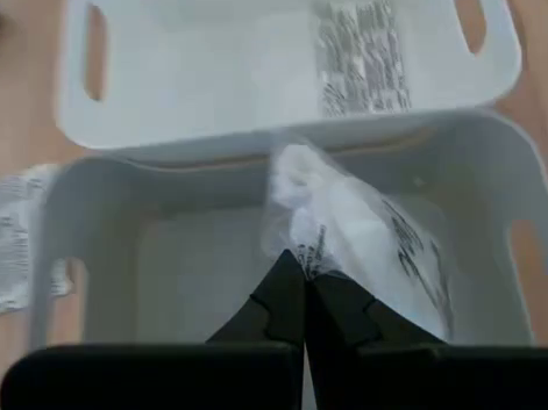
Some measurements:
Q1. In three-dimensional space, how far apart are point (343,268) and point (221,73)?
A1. 0.192 m

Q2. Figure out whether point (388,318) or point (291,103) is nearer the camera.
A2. point (388,318)

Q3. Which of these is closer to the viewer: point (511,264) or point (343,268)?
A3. point (343,268)

